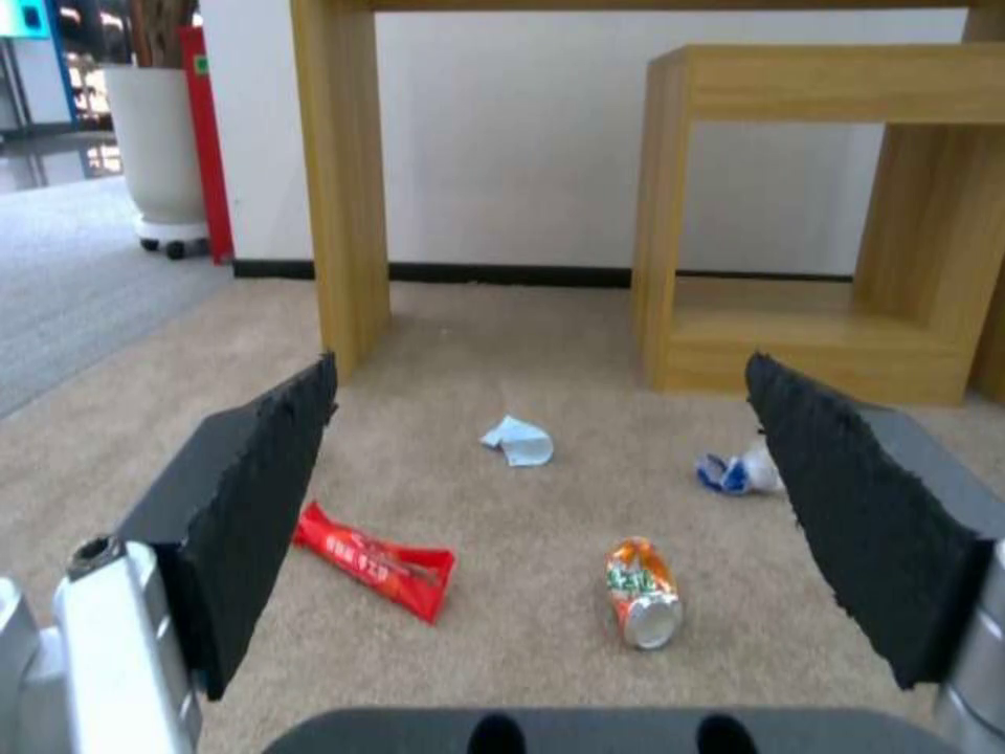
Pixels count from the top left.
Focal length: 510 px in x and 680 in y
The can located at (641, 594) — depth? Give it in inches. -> That's 21.2 in.
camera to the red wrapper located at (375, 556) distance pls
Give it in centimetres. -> About 59.7 cm from the camera.
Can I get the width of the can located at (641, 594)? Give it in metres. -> That'd be about 0.074 m.
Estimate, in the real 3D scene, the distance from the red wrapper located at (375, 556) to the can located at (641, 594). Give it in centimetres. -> It comes to 30.4 cm.
